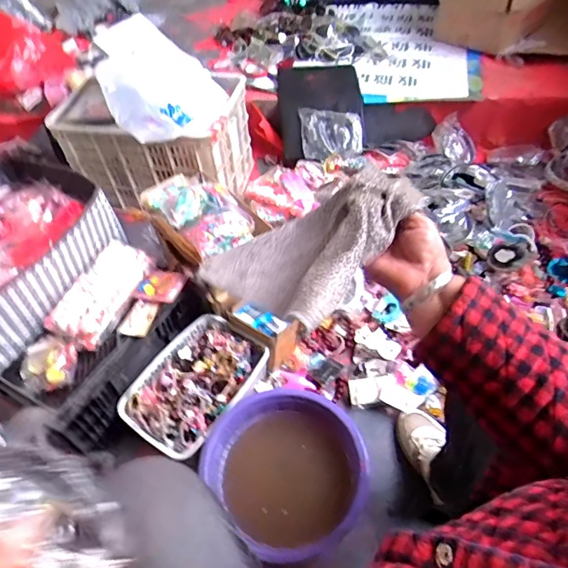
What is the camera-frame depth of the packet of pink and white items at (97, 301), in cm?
90.1
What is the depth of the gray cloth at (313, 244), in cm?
44.9
